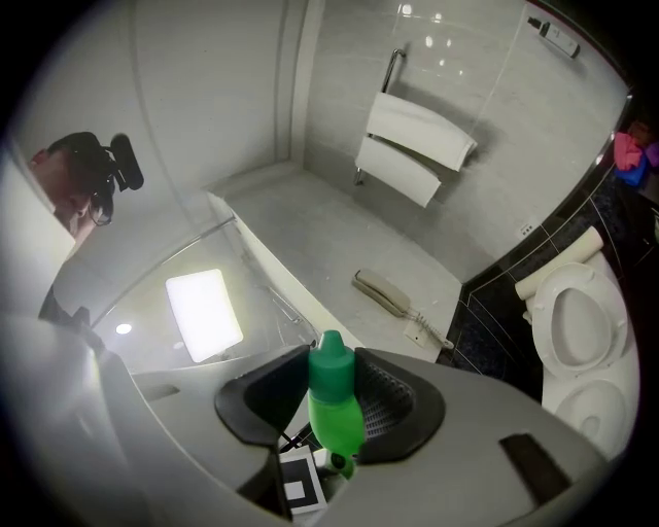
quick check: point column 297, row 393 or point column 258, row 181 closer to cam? point column 297, row 393
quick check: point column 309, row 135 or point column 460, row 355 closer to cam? point column 460, row 355
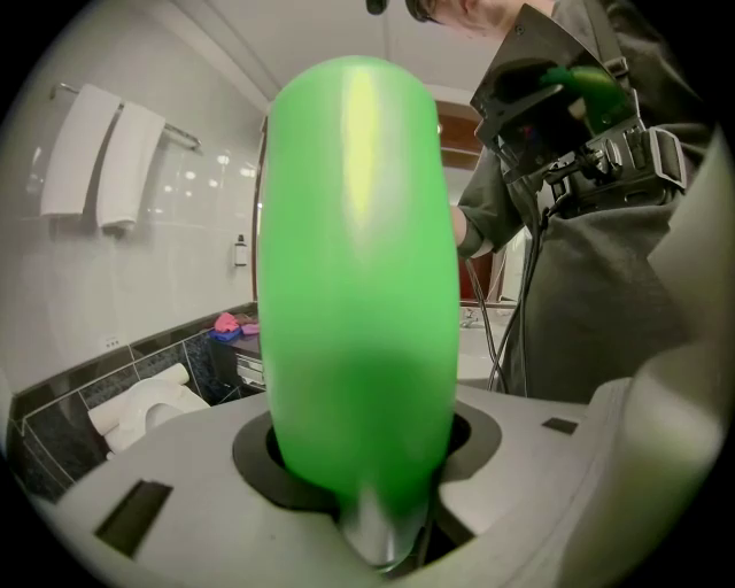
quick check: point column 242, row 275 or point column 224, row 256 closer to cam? point column 224, row 256
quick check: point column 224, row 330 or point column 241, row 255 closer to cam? point column 224, row 330
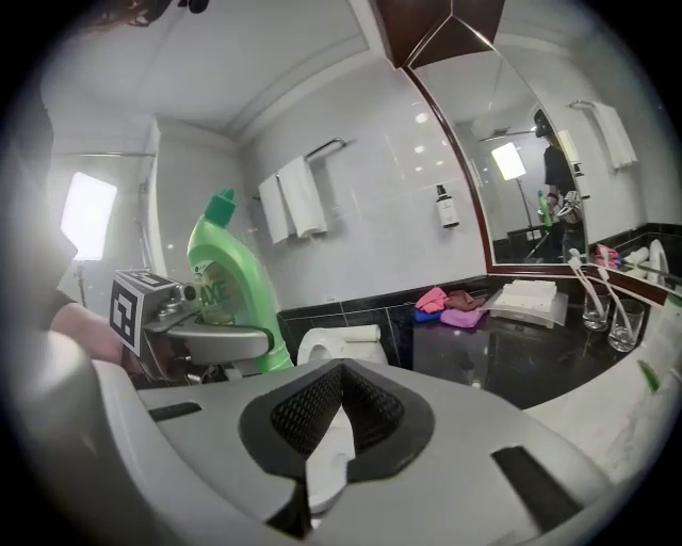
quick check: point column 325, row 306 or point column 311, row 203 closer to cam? point column 311, row 203
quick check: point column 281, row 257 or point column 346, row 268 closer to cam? point column 346, row 268
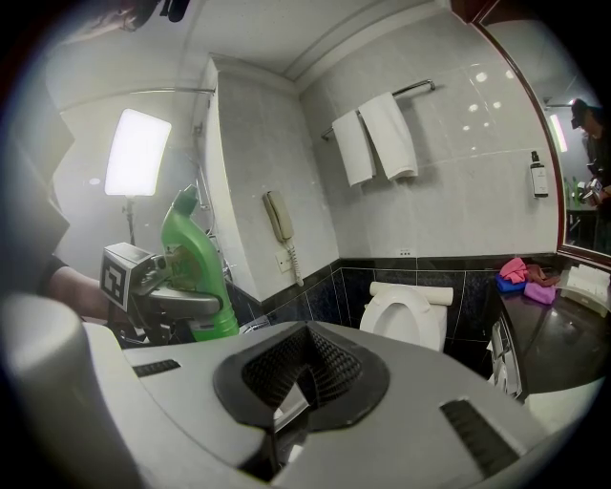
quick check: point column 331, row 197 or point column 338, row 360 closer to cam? point column 338, row 360
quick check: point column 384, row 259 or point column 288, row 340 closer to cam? point column 288, row 340
